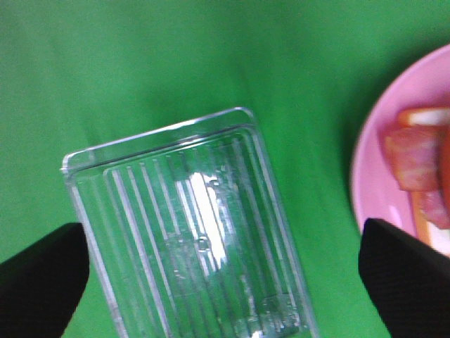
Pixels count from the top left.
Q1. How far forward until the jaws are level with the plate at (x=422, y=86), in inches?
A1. 6.2

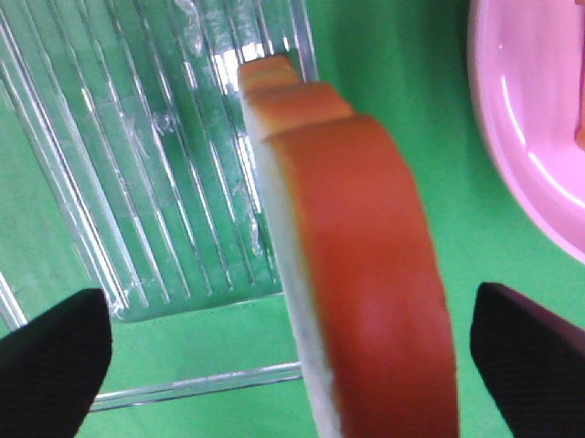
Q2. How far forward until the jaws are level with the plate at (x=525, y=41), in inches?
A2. 3.0

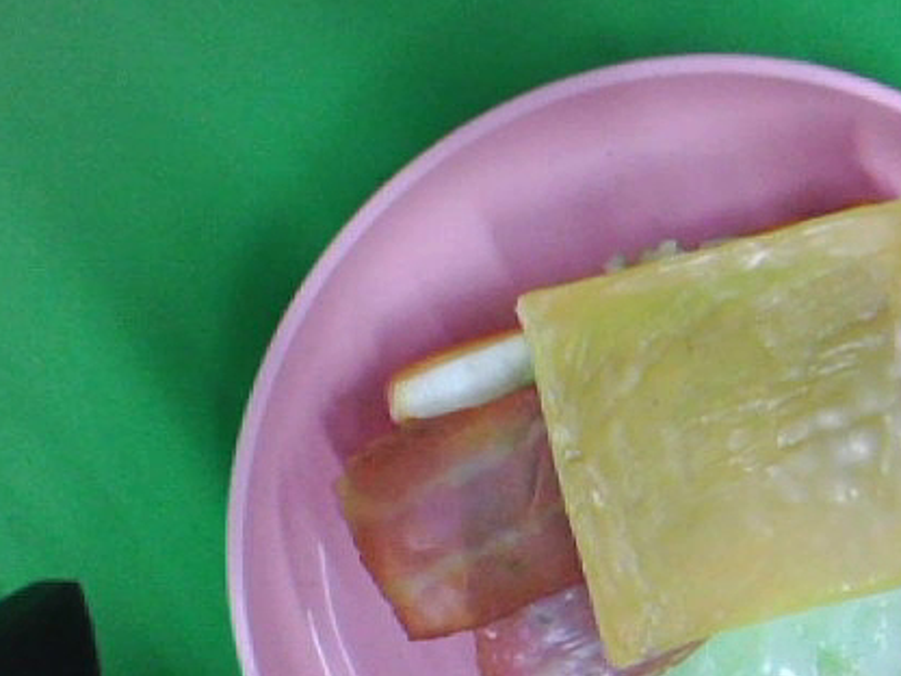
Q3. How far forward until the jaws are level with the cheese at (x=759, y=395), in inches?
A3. 4.0

